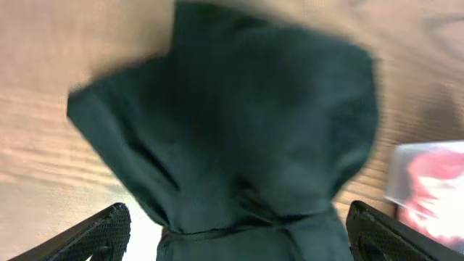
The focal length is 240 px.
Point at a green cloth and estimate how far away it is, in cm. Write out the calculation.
Position in the image: (228, 127)
Endpoints: (82, 131), (374, 131)
Span in the image = 374 − 82 = 292 px
Real span ≈ 25.8 cm
Depth = focal length × real span ÷ span in the image = 240 × 25.8 ÷ 292 = 21.2 cm
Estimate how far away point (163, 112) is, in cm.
19.5
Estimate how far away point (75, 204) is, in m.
0.22
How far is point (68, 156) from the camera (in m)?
0.22
